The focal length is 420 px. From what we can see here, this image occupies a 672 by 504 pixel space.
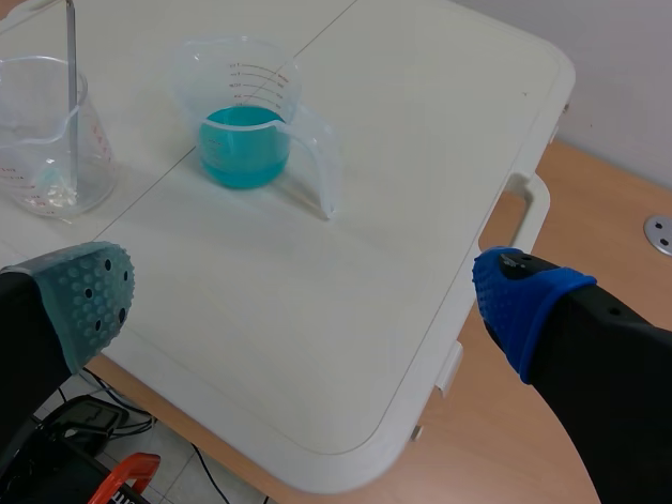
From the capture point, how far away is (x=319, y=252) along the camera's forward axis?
347 millimetres

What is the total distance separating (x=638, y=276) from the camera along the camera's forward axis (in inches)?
23.03

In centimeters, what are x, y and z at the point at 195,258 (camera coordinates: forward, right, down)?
(33.1, -11.1, 0.5)

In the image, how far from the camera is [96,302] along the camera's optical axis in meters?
0.10

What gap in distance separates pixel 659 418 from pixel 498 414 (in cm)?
45.6

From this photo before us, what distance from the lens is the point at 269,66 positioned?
348mm

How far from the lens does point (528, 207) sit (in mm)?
416

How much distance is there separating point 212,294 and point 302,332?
0.07 meters

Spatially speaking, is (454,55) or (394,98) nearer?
(394,98)

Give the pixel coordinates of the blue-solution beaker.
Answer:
(245, 116)

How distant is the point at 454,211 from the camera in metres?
0.38

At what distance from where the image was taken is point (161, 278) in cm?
32.0

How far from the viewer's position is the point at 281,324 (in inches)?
12.38

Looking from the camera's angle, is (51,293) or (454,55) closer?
(51,293)

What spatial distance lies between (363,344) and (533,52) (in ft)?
1.40

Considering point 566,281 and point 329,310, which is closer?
point 566,281

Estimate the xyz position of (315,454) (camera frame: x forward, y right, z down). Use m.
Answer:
(0.276, -0.014, 0.134)

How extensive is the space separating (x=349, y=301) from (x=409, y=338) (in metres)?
0.05

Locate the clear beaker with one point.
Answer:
(42, 137)
